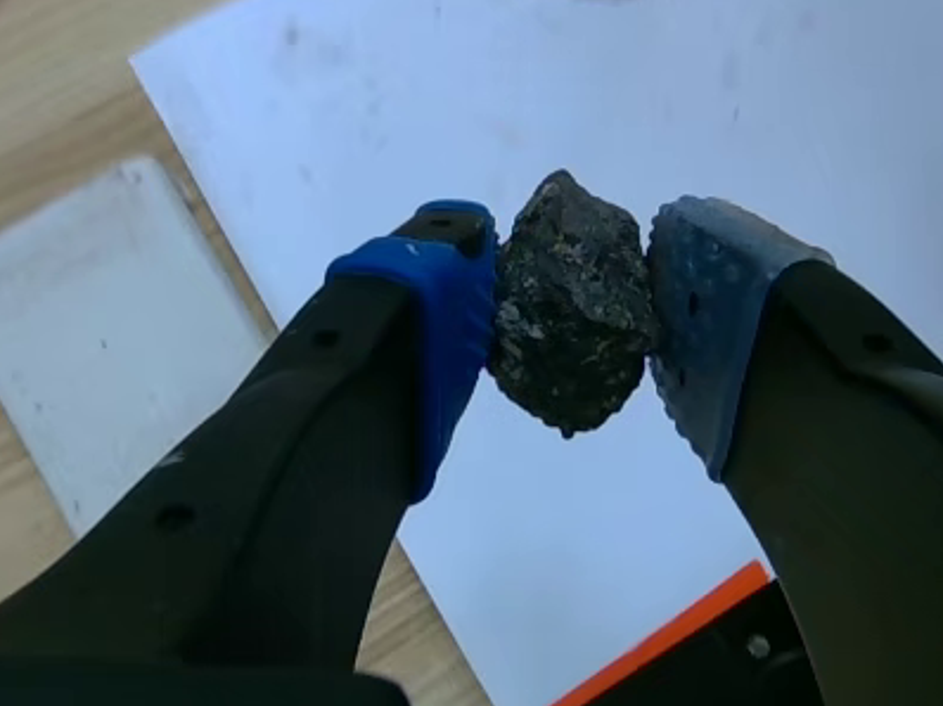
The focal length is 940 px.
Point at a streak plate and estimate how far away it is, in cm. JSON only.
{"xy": [110, 337], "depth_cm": 22.6}
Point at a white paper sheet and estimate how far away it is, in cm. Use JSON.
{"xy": [865, 69], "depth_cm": 26.2}
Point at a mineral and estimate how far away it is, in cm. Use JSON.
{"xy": [569, 287], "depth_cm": 12.8}
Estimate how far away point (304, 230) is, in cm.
24.4
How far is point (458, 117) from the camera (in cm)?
25.2
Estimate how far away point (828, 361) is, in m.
0.098
